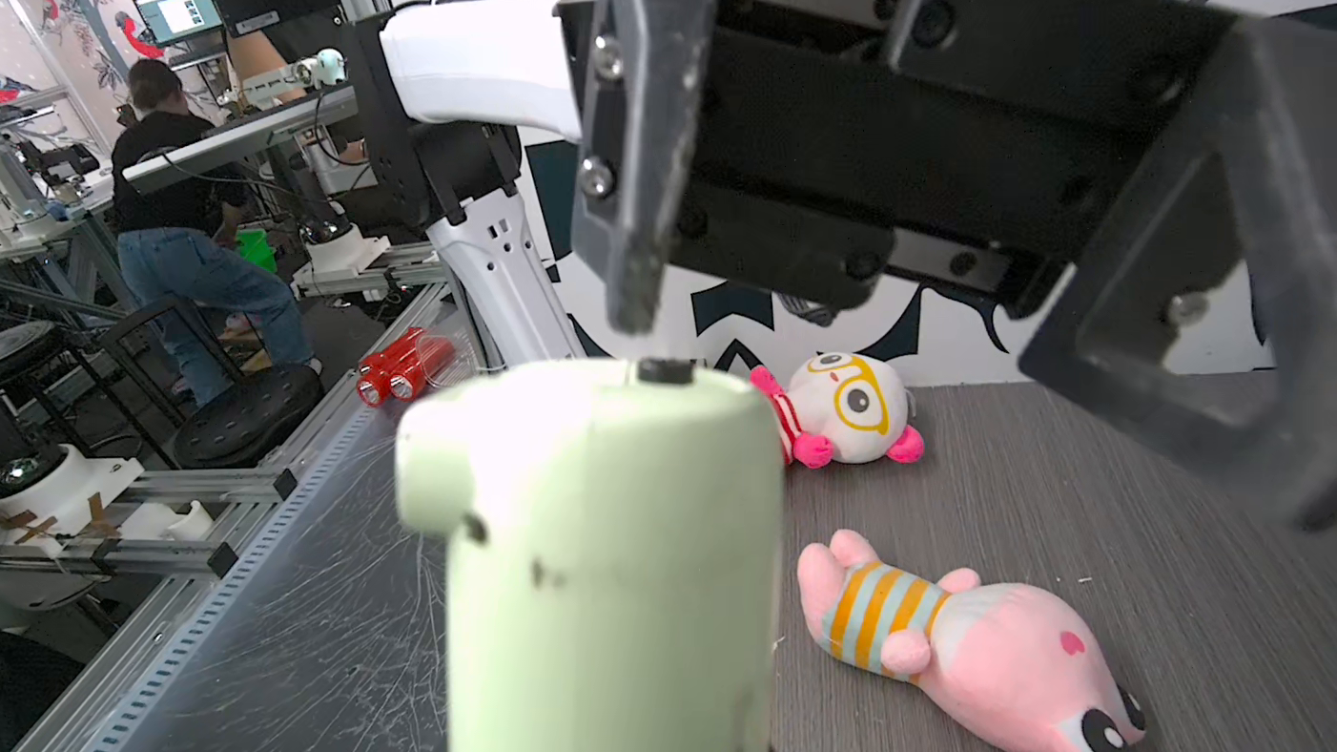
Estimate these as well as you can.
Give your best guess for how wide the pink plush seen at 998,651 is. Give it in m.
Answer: around 0.085 m
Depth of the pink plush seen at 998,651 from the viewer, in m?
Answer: around 0.387 m
